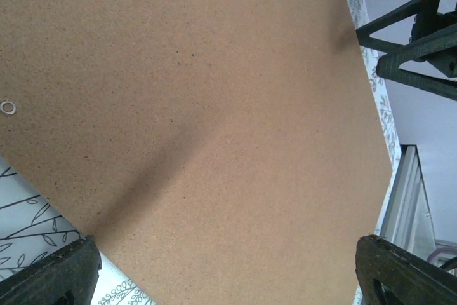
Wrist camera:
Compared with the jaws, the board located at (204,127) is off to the left.
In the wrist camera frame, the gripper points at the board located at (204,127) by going up.
